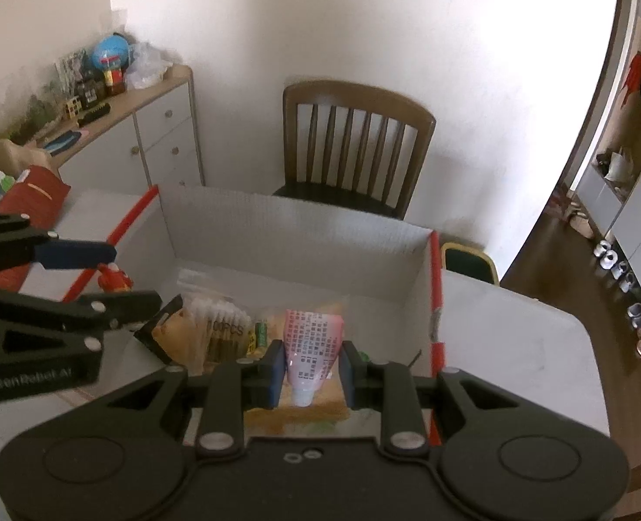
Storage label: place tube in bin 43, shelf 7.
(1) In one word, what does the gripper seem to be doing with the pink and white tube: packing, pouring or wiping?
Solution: Packing
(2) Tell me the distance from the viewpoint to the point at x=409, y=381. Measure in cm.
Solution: roughly 8.3 cm
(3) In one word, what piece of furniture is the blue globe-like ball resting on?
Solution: Cabinet
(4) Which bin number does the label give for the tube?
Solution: Bin 43
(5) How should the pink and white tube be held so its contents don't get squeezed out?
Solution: Grip it gently and evenly, without pressing hard on its soft sides.
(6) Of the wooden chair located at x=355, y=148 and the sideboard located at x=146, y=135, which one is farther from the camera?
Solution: the wooden chair
